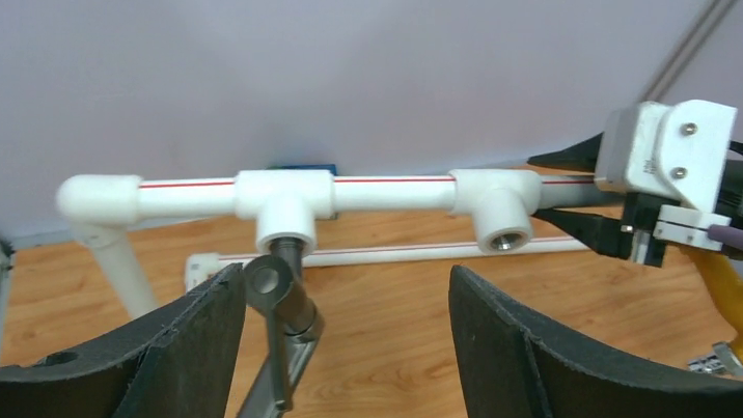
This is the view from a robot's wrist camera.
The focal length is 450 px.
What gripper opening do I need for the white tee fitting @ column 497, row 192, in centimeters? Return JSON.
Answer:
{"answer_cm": 6.0}
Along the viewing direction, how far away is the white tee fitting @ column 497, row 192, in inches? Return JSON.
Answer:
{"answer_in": 12.2}
